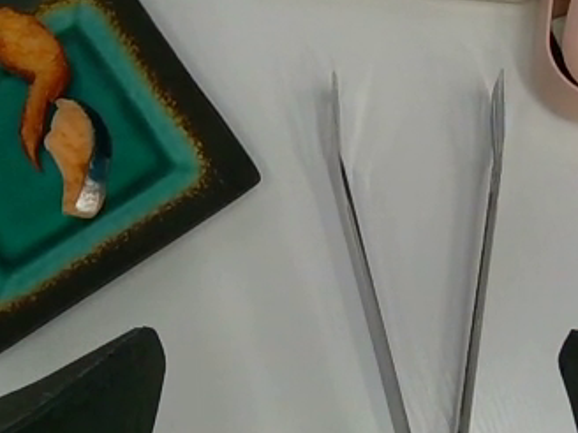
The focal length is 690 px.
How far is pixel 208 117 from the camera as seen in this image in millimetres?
440

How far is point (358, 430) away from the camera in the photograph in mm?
398

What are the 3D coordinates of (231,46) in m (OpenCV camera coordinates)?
(-0.037, -0.114, 0.479)

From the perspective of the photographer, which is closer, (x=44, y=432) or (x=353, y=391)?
(x=44, y=432)

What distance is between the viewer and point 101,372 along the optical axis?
120 mm

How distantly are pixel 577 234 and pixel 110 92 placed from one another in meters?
0.313

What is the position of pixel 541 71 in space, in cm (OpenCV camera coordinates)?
(16.1, -9.3, 42.8)

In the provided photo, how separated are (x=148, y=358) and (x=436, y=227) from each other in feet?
1.026

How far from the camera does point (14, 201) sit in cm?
44.4

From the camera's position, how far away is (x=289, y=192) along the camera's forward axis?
44.5 cm

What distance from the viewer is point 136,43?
461mm

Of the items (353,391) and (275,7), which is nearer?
(353,391)

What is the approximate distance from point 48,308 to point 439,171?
9.93 inches

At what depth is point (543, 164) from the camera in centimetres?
43.8

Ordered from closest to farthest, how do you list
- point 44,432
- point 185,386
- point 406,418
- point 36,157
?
point 44,432, point 406,418, point 185,386, point 36,157

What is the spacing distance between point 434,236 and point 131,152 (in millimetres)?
198

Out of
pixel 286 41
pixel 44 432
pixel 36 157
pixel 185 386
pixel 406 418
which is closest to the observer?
pixel 44 432

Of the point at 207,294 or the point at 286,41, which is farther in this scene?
the point at 286,41

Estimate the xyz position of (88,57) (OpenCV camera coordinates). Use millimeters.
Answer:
(-127, -102, 470)

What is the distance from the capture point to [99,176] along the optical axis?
1.448ft

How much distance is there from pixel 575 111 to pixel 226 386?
278mm

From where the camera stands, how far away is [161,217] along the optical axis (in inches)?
16.84

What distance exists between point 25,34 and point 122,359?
37.6cm
